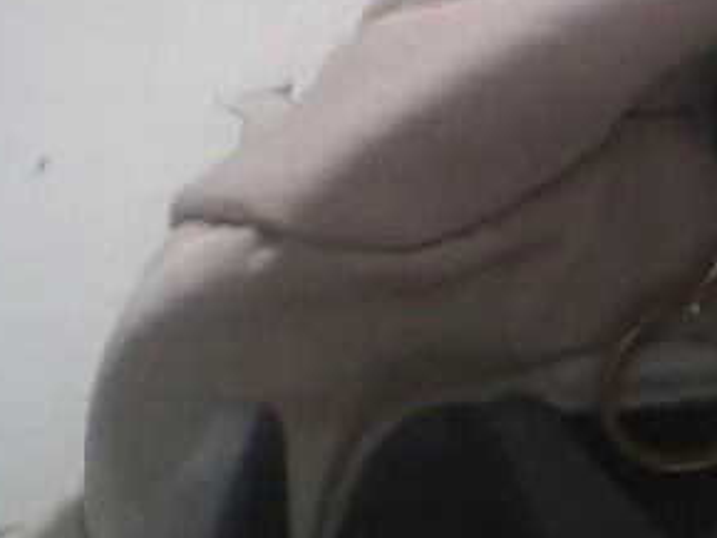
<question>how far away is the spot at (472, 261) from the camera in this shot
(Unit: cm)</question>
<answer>17.3 cm</answer>
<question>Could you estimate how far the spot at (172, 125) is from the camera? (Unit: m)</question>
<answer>0.345 m</answer>
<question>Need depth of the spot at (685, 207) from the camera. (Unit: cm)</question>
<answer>18.7 cm</answer>
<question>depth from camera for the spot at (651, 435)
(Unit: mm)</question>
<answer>190 mm</answer>
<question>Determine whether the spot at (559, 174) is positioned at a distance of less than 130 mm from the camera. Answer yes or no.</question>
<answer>no</answer>
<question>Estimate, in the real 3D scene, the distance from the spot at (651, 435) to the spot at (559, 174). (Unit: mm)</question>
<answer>44 mm</answer>
